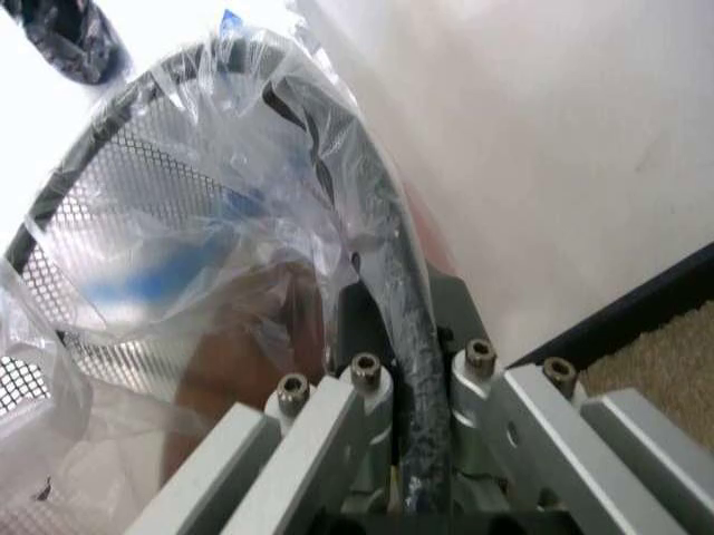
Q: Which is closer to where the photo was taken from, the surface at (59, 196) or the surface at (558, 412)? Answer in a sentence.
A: Between the surface at (59, 196) and the surface at (558, 412), the one more in the foreground is the surface at (558, 412).
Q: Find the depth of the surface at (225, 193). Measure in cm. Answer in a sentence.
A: The z-distance from the camera to the surface at (225, 193) is 16.4 cm.
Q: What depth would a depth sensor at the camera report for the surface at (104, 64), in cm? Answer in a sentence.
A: From the viewpoint of this photo, the surface at (104, 64) is 30.5 cm away.
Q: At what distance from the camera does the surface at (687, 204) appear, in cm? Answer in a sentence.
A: The distance from the camera to the surface at (687, 204) is 33.7 cm.
